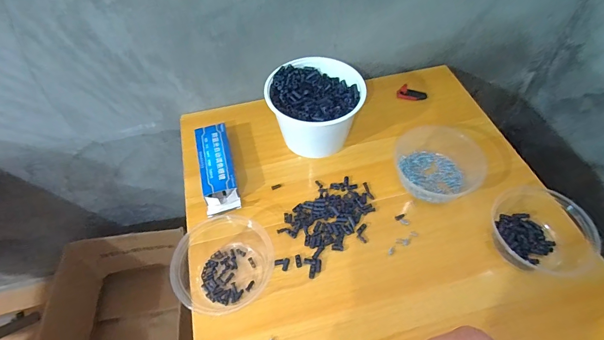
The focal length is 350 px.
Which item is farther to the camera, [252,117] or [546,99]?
[546,99]

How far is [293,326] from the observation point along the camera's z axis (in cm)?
47.1

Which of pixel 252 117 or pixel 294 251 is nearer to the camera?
pixel 294 251

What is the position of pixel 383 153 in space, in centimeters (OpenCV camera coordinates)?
(14.2, -3.0, 61.1)

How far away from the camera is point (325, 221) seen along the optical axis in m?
0.56

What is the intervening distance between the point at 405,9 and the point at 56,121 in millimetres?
691

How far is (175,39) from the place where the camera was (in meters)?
0.59

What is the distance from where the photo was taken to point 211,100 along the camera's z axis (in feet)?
2.35

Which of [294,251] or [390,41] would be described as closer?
[294,251]

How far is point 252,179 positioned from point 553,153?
796 mm

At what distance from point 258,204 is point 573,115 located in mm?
778

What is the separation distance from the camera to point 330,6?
2.024 feet

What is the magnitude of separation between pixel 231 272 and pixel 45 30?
464 mm

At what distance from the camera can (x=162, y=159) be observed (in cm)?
79.2

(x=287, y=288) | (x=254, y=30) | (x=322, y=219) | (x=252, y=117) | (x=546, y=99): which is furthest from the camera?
(x=546, y=99)

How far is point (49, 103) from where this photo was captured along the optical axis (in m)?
0.62

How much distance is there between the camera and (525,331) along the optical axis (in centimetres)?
47.2

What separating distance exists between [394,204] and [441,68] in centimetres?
35.0

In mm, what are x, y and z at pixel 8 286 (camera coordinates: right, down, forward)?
(-897, 355, 1064)

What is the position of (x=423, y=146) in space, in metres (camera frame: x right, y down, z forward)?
(0.218, -0.043, 0.627)

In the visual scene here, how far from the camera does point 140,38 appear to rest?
22.67 inches

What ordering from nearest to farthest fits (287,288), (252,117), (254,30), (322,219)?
(287,288) < (322,219) < (254,30) < (252,117)

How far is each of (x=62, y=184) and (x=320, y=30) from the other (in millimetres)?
659
